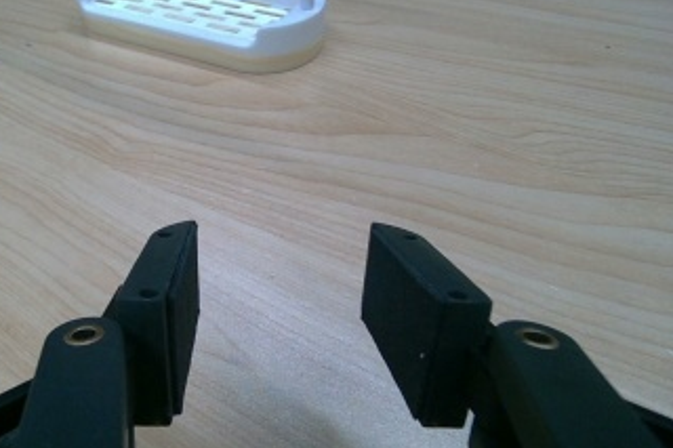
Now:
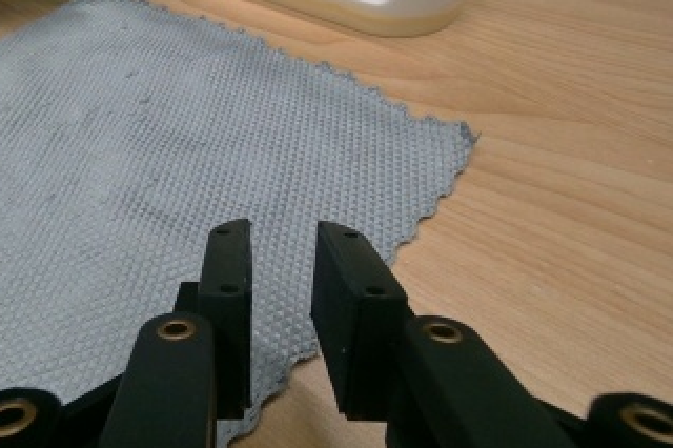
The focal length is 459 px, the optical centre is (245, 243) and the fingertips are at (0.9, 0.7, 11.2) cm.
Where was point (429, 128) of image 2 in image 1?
[294, 152]
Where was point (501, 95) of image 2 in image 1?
[356, 118]
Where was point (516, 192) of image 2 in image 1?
[367, 202]
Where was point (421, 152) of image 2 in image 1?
[285, 173]
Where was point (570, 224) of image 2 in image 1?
[412, 224]
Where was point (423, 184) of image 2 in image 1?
[287, 201]
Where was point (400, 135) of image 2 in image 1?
[268, 160]
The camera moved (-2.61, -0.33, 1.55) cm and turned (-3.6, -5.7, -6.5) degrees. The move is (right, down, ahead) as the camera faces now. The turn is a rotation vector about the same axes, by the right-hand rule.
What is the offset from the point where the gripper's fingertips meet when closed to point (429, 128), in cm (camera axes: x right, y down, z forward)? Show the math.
In image 1: (294, 152)
Lens distortion: small
With the camera's turn undone = (294, 152) rotated by (3.6, 5.7, 6.5) degrees = (354, 129)
Parallax in x = 354 − 429 = -75 px
Pixels from centre = 354 − 245 = 109 px
Depth = (focal length × move right − pixels from centre × move ahead) / parallax = (459 × (-2.61) − 109 × 1.55) / (-75) = (-1197.99 − 168.95) / (-75) = -1366.94 / (-75) = 18.2 cm
Right of the camera = (x − centre x) × depth / focal length = (429 − 245) × 18.2 / 459 = 7.3 cm
Down from the camera = (y − centre y) × depth / focal length = (128 − 243) × 18.2 / 459 = -4.6 cm
From the fingertips = (right, down, depth) − fingertips = (7.3, -4.6, 18.2) − (0.9, 0.7, 11.2) = (6.4, -5.3, 7.0) cm
Would closing now pinch that exact spot? no
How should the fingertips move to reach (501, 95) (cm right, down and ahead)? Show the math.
In image 1: (356, 118)
Lens distortion: small
With the camera's turn undone = (356, 118) rotated by (3.6, 5.7, 6.5) degrees = (424, 99)
Parallax in x = 424 − 501 = -77 px
Pixels from centre = 424 − 245 = 179 px
Depth = (focal length × move right − pixels from centre × move ahead) / parallax = (459 × (-2.61) − 179 × 1.55) / (-77) = (-1197.99 − 277.45) / (-77) = -1475.44 / (-77) = 19.2 cm
Right of the camera = (x − centre x) × depth / focal length = (501 − 245) × 19.2 / 459 = 10.7 cm
Down from the camera = (y − centre y) × depth / focal length = (95 − 243) × 19.2 / 459 = -6.2 cm
From the fingertips = (right, down, depth) − fingertips = (10.7, -6.2, 19.2) − (0.9, 0.7, 11.2) = (9.8, -6.9, 8.0) cm
Would closing now pinch that exact spot? no
